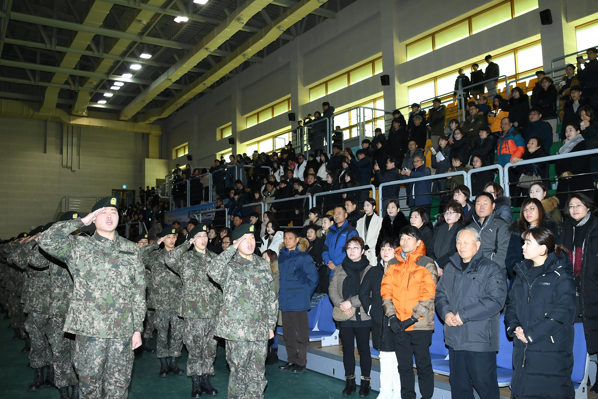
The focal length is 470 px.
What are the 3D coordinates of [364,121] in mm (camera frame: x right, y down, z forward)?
(1892, -2251, 13570)

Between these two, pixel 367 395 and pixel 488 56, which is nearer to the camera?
pixel 367 395

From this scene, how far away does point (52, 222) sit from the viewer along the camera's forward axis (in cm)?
560

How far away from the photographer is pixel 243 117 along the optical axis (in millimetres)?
23359

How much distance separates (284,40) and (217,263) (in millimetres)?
18079

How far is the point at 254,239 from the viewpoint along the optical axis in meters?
4.51

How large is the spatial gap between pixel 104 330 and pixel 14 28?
19.5m

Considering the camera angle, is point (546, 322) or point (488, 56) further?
point (488, 56)

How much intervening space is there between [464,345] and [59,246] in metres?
3.51

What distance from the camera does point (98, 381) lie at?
12.9ft

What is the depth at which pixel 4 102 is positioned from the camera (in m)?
24.1

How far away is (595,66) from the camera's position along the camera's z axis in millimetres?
8531

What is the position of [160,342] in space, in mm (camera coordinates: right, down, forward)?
(-1929, 1995, 6562)

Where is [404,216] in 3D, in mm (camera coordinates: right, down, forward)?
(1551, 245, 6918)

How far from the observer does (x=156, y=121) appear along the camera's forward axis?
3030 cm

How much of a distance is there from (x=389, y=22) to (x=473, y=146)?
329 inches

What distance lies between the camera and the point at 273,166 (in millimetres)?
14523

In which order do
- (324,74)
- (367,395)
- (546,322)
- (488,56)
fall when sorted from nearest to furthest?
(546,322) → (367,395) → (488,56) → (324,74)

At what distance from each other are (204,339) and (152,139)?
2622 centimetres

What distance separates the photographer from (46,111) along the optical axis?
24.8 meters

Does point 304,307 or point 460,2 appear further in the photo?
point 460,2

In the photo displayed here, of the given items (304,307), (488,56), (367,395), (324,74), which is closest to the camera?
(367,395)

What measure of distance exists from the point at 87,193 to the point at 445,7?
862 inches
